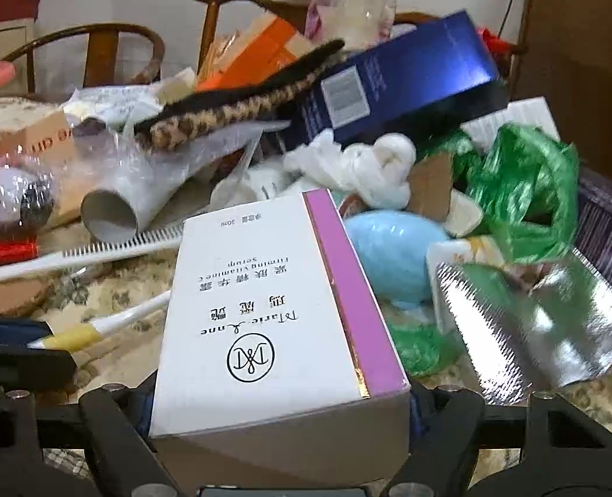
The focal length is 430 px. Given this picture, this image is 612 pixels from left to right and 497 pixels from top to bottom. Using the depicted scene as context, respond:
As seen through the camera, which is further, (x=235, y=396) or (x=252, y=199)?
(x=252, y=199)

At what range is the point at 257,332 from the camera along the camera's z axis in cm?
11.0

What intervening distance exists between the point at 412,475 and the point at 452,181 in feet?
0.682

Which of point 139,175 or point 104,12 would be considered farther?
point 104,12

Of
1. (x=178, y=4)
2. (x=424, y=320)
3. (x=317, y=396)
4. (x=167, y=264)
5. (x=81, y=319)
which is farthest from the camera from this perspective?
(x=178, y=4)

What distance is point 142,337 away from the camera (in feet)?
0.625

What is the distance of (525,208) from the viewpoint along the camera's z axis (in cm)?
22.8

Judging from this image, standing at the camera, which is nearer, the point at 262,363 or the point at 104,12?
the point at 262,363

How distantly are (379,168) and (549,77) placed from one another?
1.209 m

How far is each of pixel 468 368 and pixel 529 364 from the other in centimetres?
3.0

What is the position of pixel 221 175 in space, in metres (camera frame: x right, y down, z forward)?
(-0.052, -0.045, 0.268)

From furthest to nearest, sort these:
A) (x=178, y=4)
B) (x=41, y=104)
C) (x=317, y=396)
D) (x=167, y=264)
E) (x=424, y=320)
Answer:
(x=178, y=4) > (x=41, y=104) > (x=167, y=264) > (x=424, y=320) > (x=317, y=396)

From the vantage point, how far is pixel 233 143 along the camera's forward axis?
23.7 centimetres

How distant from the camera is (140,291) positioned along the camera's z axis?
22.0 cm

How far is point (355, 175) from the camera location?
9.49 inches

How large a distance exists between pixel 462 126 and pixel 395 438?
0.275 meters

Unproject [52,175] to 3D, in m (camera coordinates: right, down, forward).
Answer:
(-0.162, -0.048, 0.245)

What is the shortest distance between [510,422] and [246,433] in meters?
0.057

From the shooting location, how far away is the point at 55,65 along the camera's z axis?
1.375 m

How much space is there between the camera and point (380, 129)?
0.945 ft

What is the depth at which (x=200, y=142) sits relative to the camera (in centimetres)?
25.2

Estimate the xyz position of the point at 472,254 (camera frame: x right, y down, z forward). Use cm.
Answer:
(8.8, 0.3, 22.2)

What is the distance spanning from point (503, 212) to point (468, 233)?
28mm
